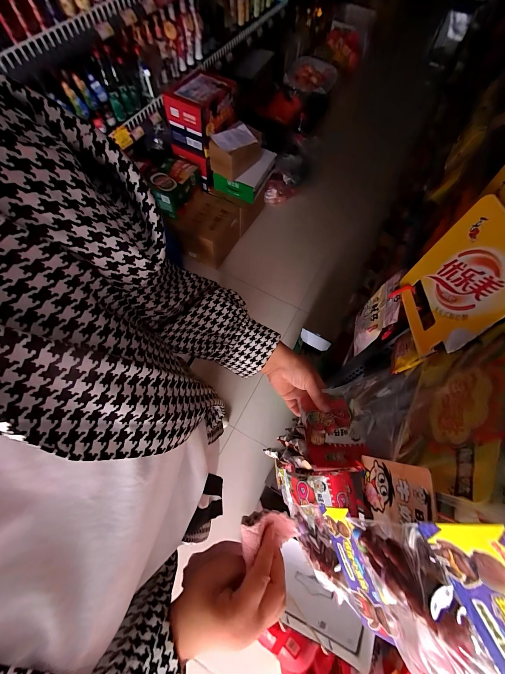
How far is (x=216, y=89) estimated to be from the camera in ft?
4.536

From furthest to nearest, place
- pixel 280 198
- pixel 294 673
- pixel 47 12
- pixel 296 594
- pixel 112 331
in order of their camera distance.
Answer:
1. pixel 280 198
2. pixel 47 12
3. pixel 294 673
4. pixel 296 594
5. pixel 112 331

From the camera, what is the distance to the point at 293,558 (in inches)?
28.80

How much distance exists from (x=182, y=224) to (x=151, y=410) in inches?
60.62

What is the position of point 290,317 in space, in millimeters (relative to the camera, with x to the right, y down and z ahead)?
(241, -122, 1629)

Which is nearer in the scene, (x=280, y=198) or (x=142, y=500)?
(x=142, y=500)

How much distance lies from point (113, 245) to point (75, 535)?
0.658 ft

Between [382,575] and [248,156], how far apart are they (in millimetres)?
1770

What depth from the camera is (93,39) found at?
1180 mm

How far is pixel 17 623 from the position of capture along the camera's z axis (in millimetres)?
145

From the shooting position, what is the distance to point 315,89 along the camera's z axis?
6.959 ft

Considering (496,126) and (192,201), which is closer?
(496,126)

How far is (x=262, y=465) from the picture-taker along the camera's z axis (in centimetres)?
133.3

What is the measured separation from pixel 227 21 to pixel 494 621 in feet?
9.178

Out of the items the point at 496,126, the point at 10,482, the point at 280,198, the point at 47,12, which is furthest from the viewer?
the point at 280,198

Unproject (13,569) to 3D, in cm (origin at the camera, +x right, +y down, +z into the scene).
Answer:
(-13.7, 13.3, 14.9)

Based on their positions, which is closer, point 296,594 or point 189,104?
point 296,594

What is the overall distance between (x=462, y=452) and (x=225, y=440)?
1.263 meters

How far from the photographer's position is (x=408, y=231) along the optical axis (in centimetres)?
134.3

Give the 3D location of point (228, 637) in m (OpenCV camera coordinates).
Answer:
(-0.023, 0.286, 0.247)

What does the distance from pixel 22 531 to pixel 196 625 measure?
0.214 metres

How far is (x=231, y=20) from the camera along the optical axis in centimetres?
180.0

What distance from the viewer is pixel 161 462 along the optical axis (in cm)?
21.7
